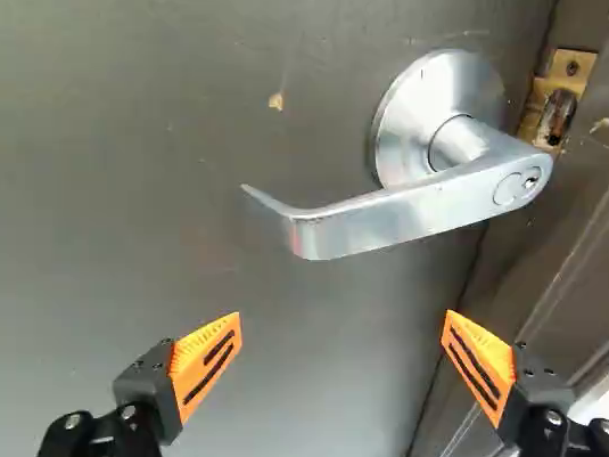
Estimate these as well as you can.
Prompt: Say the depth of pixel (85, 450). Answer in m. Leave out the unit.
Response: 0.098

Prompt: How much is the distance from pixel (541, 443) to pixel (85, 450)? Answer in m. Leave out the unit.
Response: 0.164

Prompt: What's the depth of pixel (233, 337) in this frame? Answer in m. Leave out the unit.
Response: 0.179

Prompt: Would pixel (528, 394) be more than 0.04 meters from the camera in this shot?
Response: Yep.

